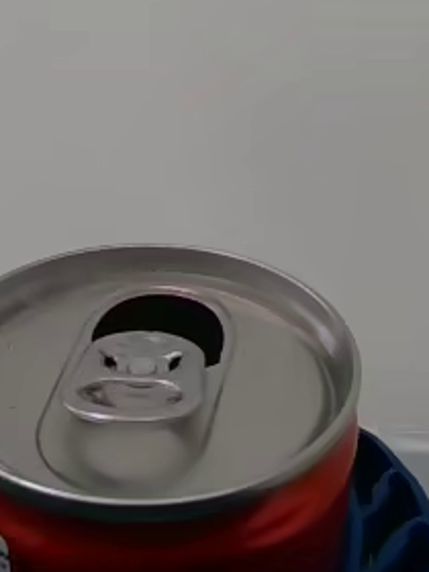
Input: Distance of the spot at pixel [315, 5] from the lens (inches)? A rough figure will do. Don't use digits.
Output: Fourteen inches.
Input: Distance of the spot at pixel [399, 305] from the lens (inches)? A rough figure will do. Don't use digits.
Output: Sixteen inches.
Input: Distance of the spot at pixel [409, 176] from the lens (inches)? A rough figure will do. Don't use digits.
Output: Fifteen inches.
